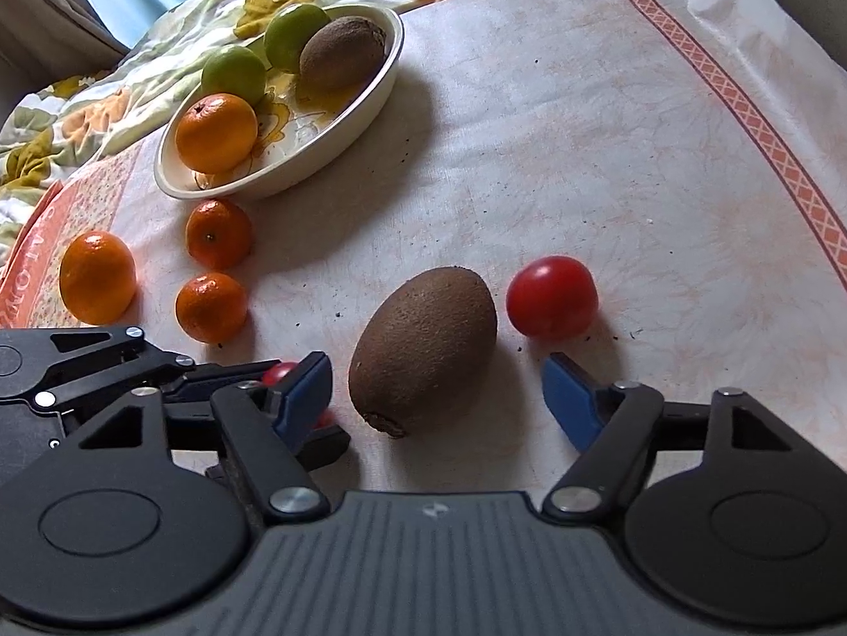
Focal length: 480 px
If you set aside whichever of the orange at [97, 266] and the kiwi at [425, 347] is farther from the camera, is the kiwi what remains?
=> Yes.
Would the orange at [97, 266] need a longer hook than the kiwi to pull it in to the camera?
=> Yes.
Sweeping the kiwi closer to the orange at [97, 266]: fingers go on which side of the kiwi, right or left, in the camera view?
=> Right.
If the orange at [97, 266] were pushed sideways toward the image's middle, would it go right or left?
=> Right.
